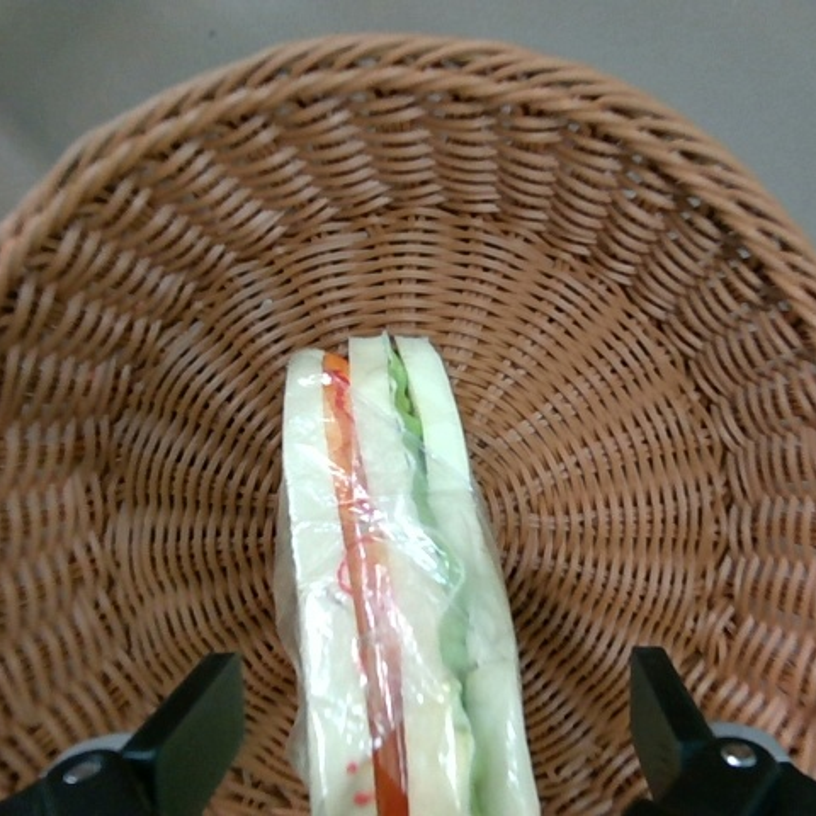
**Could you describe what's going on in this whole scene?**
A sandwich in clear plastic wrap lies in a round, woven brown basket on a plain grey surface. The dark fingers of a gripper reach in from the bottom left and bottom right, on either side of the sandwich.

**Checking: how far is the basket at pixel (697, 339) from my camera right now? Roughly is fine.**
227 mm.

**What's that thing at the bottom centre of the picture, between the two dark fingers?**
It's a sandwich wrapped in clear plastic.

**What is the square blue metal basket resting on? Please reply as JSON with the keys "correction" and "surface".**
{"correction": "The basket is round, brown and woven, not square, blue or metal.", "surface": "a plain grey surface"}

